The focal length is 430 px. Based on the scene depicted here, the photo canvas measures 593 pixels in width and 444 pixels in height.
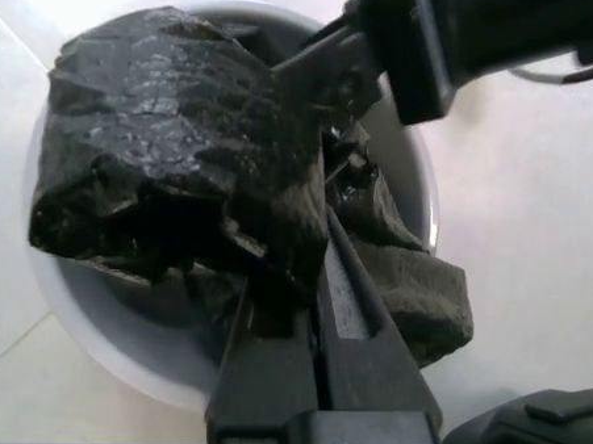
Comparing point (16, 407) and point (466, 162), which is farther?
point (466, 162)

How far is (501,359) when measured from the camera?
573mm

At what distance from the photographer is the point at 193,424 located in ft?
1.440

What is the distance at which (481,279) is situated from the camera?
0.576 meters

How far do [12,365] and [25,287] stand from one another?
75 mm

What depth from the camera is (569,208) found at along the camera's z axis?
2.062 ft

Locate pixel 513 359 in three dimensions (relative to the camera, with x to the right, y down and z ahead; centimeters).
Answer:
(27.8, 17.8, 57.8)

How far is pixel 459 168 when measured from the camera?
0.582m

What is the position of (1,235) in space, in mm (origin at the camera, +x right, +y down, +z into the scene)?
(-290, 14, 397)

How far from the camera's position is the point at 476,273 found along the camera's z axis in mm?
575

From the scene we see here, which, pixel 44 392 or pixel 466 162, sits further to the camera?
pixel 466 162

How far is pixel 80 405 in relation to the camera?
40.3cm

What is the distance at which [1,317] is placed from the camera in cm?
38.9

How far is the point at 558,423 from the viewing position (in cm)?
31.2

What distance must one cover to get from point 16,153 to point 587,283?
0.732 m

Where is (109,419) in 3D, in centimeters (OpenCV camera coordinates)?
(-18.6, 19.7, 41.0)

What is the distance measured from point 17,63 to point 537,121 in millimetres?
659

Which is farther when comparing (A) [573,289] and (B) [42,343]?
(A) [573,289]

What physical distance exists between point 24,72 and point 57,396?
1.091 feet

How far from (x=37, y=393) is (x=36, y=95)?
11.90 inches

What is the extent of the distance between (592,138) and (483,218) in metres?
0.225
